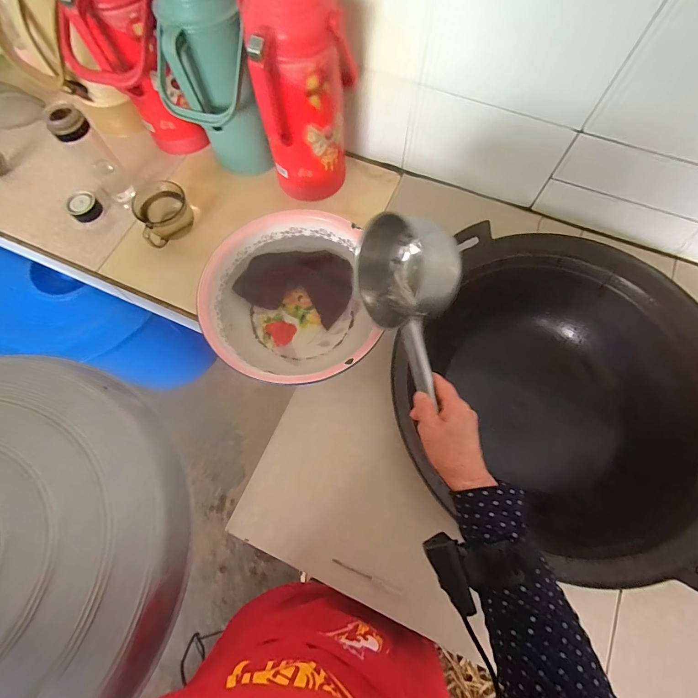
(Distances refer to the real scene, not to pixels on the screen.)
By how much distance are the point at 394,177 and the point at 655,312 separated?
1.995 feet

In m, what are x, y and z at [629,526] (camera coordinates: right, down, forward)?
(0.513, 0.325, 0.654)

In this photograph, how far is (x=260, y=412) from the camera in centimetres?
133.5

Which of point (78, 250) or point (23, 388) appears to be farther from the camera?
point (78, 250)

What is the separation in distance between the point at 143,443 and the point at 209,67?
0.648m

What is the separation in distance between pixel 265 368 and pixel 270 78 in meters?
0.458

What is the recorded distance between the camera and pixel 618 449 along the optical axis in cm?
71.3

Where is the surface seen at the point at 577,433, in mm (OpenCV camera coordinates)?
(497, 184, 776)

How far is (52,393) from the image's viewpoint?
499mm

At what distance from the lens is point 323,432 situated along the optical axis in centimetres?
64.0

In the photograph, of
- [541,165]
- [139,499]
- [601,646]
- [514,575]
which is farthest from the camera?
[541,165]

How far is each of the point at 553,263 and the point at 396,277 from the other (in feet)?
1.199

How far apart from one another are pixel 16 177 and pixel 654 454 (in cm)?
151.6

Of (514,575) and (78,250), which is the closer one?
(514,575)

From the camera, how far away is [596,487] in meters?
0.719

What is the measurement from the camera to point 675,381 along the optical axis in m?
0.672

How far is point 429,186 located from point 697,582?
0.831 m

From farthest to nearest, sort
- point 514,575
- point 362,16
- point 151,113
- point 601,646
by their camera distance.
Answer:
point 151,113 → point 362,16 → point 601,646 → point 514,575

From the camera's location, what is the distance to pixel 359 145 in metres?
0.774

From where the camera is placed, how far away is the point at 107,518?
441mm

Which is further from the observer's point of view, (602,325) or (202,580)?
(202,580)

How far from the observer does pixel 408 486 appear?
606 millimetres

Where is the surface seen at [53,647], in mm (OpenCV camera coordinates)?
(-319, 323, 386)
